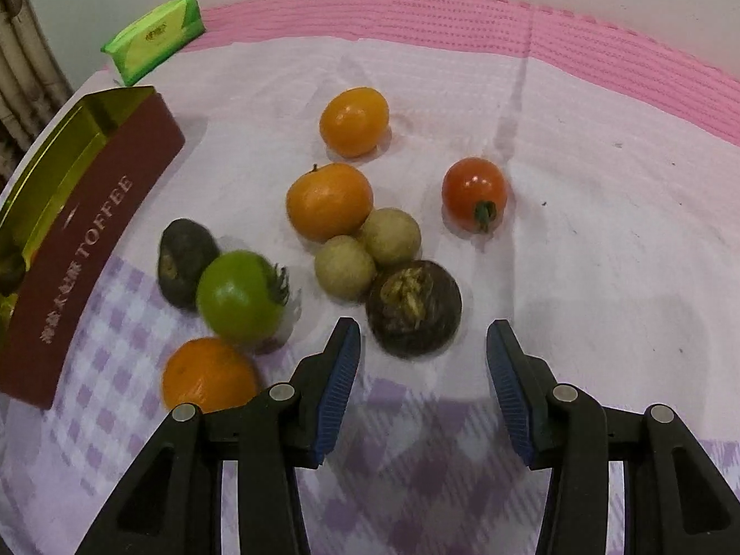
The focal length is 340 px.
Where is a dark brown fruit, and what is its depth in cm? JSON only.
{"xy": [413, 307], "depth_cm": 11.7}
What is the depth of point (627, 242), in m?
0.149
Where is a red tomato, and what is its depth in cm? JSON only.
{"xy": [474, 193], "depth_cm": 13.9}
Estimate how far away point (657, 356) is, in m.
0.120
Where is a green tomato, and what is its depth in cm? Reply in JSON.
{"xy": [241, 297], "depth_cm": 11.1}
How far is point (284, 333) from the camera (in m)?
0.133
